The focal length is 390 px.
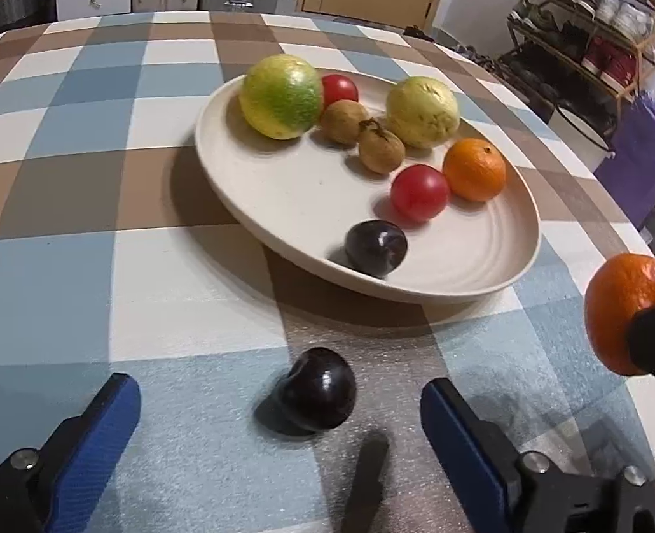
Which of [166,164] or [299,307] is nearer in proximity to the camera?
[299,307]

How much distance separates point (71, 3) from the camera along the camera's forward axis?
1114mm

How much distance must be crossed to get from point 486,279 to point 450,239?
3.4 centimetres

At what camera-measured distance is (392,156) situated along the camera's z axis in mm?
209

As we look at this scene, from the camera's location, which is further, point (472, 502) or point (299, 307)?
point (299, 307)

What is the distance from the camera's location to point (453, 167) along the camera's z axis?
8.57 inches

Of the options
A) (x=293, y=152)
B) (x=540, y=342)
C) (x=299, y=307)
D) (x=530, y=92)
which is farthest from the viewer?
(x=530, y=92)

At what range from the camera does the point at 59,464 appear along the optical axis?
2.27 inches

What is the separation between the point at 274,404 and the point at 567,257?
0.222 metres

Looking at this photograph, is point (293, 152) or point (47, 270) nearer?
point (47, 270)

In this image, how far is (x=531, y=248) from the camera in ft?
0.600

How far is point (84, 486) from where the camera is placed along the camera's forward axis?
62 millimetres

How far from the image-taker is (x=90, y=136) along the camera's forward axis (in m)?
0.192

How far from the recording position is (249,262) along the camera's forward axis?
164 millimetres

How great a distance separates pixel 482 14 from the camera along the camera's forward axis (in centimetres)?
182.6

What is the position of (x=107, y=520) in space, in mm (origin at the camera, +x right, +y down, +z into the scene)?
(-64, 78, 86)

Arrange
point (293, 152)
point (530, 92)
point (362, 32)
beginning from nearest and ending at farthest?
point (293, 152), point (362, 32), point (530, 92)

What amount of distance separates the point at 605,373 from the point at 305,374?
185 millimetres

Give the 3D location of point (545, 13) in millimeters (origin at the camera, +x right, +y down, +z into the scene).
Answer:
(995, -1083, 1244)

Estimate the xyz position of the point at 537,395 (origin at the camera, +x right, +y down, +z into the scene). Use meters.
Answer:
(0.101, 0.059, 0.158)

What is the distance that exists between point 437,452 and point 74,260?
15.4cm

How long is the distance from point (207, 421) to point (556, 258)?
0.759ft

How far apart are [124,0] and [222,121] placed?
1.658 metres
